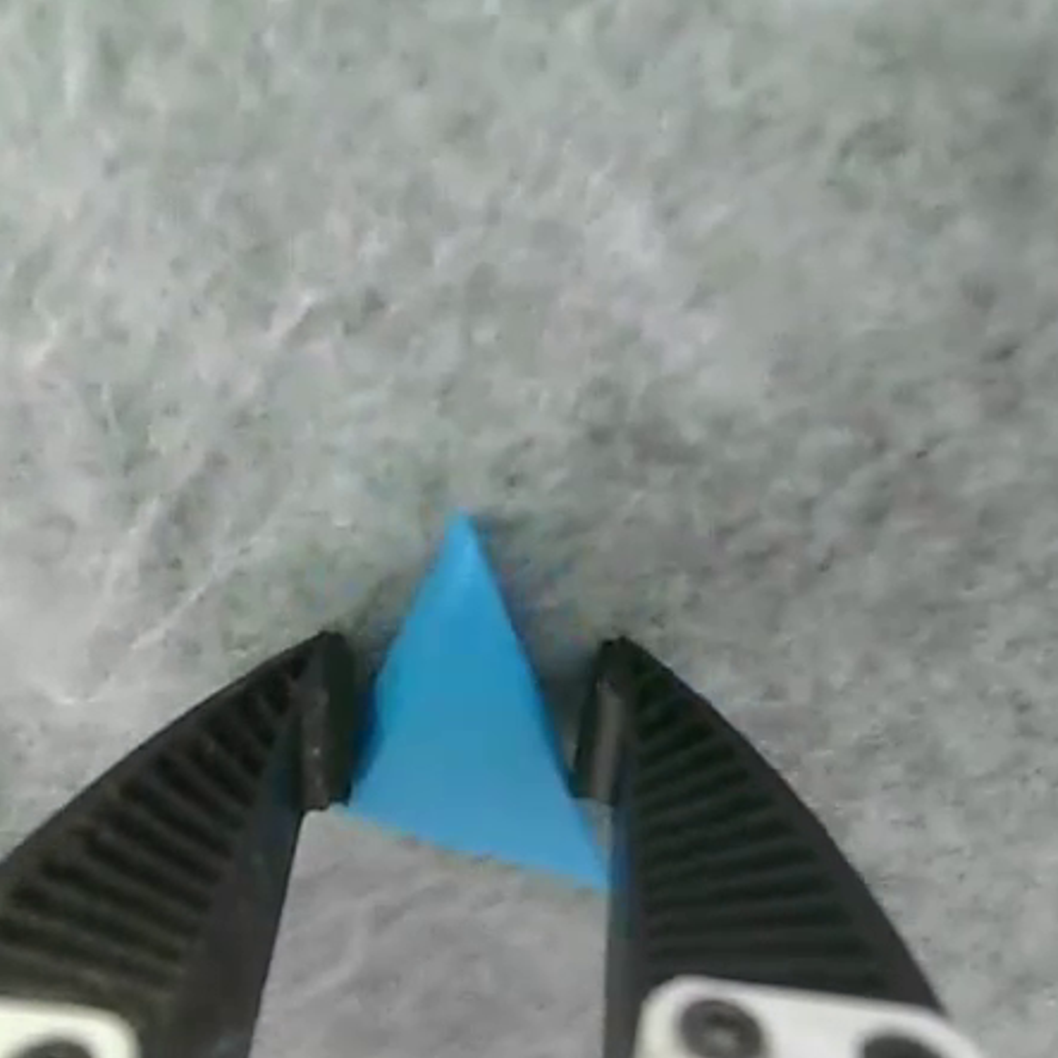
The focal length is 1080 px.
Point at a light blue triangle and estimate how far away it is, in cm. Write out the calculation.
Pixel: (466, 739)
Endpoints: (356, 772), (543, 698)
Size in pixels = sqrt((543 - 356)^2 + (772 - 698)^2) = 201 px
Physical size: about 2.2 cm
Distance = focal length * physical size / size in pixels = 1080 * 2.2 / 201 = 11.8 cm
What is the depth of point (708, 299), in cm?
11.1
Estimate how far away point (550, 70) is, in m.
0.10
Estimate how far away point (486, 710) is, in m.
0.12
